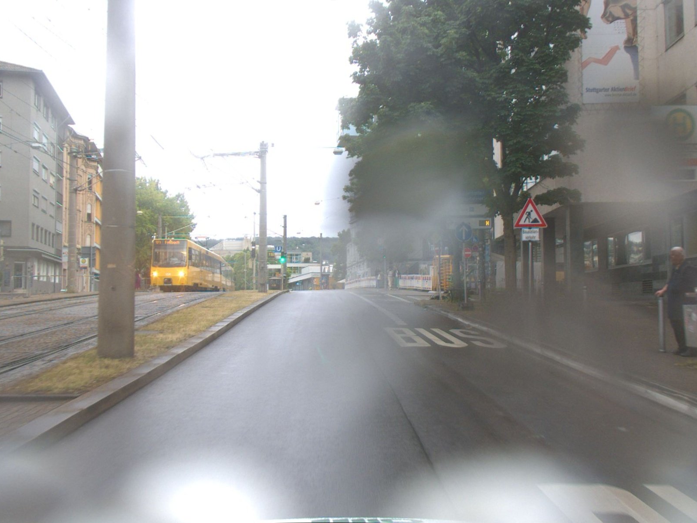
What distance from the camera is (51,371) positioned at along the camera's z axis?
806 centimetres

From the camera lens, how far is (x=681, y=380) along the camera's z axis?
8.04m

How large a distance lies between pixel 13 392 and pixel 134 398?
47.1 inches

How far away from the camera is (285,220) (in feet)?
214

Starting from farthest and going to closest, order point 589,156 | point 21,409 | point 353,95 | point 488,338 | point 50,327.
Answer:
1. point 589,156
2. point 353,95
3. point 50,327
4. point 488,338
5. point 21,409

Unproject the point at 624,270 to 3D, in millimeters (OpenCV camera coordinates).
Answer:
(10205, 333, 26252)

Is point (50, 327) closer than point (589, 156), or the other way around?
point (50, 327)

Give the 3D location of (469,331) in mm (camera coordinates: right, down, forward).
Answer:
(2667, 1470, 15533)

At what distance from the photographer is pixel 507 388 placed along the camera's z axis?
8.55 metres

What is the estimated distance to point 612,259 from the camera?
2799 cm

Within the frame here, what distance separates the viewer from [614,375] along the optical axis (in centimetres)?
954

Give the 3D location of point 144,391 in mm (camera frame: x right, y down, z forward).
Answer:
(-2306, 1401, 7898)

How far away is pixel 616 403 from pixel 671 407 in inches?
24.9

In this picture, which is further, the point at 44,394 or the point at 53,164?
the point at 53,164

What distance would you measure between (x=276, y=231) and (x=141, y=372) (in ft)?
187

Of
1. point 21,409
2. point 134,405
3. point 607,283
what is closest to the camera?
point 21,409

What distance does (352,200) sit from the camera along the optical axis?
7030 centimetres

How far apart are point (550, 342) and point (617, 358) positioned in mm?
2442

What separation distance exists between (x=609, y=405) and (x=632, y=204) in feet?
61.0

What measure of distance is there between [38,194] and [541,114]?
171 feet

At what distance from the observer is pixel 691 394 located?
7676mm

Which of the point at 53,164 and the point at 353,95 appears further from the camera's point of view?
the point at 53,164

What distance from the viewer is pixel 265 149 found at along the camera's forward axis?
37.8 metres
